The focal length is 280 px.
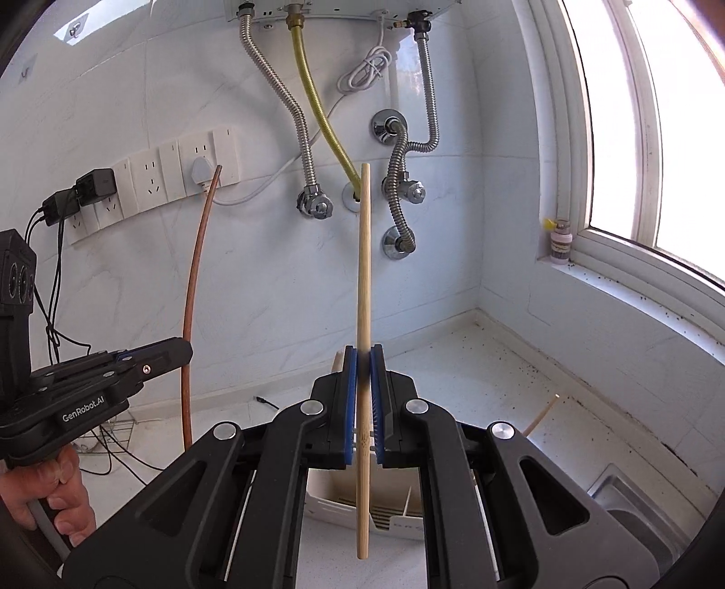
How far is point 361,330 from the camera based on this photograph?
0.127m

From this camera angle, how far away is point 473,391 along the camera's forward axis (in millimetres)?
466

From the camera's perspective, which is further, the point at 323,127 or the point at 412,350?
the point at 412,350

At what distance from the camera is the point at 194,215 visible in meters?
0.358

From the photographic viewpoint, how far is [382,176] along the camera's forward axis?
0.444 metres

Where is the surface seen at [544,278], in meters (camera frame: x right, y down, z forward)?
(0.345, -0.014, 0.441)

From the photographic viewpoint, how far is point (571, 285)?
382 mm

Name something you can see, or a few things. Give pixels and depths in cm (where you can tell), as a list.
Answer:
- pale bamboo chopstick (364, 281): 13.4 cm
- brown chopstick (191, 290)
- steel sink (635, 503)

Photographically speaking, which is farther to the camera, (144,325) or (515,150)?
(515,150)

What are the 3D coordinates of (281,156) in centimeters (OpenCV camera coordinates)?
(-11.9, -19.4, 37.2)

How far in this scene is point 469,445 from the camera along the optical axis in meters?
0.066

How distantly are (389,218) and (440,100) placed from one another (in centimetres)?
25.3

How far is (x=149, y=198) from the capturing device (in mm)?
312

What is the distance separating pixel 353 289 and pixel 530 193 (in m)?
0.378

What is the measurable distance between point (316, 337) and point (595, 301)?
510 mm

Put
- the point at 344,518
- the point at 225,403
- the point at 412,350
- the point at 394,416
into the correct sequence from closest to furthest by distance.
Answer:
1. the point at 394,416
2. the point at 344,518
3. the point at 225,403
4. the point at 412,350

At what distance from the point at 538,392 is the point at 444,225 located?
1.239ft

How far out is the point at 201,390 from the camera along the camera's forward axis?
46.8cm
